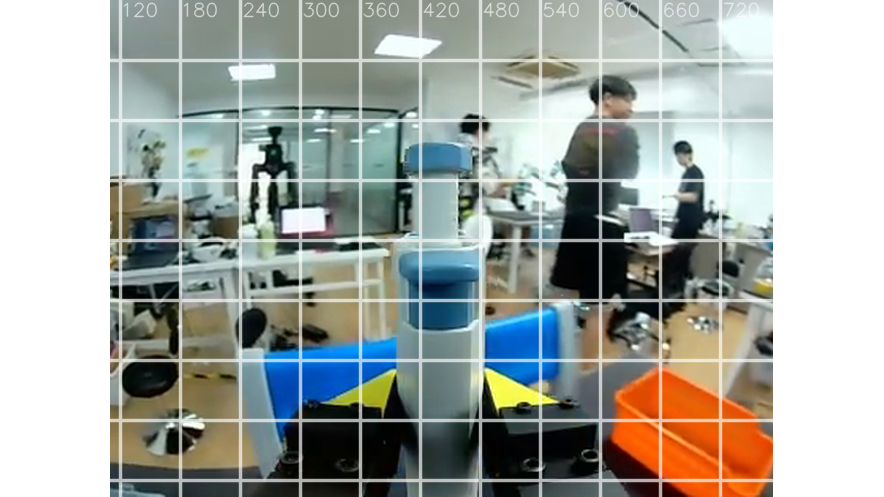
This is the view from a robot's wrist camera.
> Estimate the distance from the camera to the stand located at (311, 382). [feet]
0.7 ft
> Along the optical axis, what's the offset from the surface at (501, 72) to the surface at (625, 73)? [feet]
-2.4 ft
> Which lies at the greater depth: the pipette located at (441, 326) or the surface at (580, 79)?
the surface at (580, 79)
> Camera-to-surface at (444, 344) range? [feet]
0.3 ft
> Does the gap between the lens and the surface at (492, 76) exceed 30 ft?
no
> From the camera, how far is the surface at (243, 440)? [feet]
3.9 ft
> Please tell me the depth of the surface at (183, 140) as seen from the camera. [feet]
13.8 ft
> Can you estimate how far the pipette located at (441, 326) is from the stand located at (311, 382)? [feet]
0.6 ft
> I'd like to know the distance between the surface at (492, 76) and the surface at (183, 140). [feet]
16.8 ft
